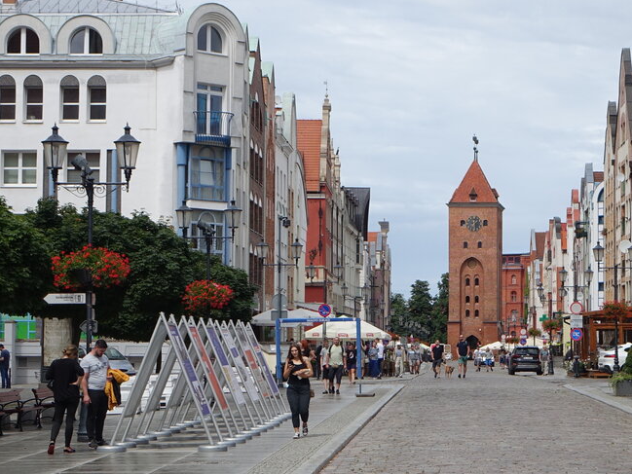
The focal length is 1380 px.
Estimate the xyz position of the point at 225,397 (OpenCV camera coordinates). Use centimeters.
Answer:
(-159, 284, 2454)

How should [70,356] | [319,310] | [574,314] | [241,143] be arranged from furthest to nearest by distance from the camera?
[241,143] > [574,314] > [319,310] > [70,356]

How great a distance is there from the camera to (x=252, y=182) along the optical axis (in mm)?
76396

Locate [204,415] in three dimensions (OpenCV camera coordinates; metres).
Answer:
(-1.76, 2.80, 21.89)

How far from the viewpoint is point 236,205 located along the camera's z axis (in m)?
70.1

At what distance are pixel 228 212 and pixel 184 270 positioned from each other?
1883 centimetres

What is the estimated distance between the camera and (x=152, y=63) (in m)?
67.2

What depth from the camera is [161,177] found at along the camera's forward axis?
67.0 meters

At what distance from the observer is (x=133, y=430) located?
85.0 ft

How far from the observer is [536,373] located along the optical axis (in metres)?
75.4

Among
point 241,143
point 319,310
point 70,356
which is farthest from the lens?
point 241,143

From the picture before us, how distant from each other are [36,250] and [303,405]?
20.5 feet

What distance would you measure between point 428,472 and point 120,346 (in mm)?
47307

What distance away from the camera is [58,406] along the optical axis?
67.7 feet

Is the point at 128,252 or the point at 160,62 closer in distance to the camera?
the point at 128,252

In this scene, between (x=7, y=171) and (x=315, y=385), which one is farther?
(x=7, y=171)

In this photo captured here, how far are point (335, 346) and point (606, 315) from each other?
21549 millimetres

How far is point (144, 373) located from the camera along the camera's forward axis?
71.4ft

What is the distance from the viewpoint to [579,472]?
16.5 metres

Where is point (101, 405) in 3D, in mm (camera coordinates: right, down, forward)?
(-3289, 2596, 21528)

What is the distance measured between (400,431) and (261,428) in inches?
102

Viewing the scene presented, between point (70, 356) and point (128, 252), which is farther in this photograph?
point (128, 252)

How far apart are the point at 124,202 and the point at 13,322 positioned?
787cm
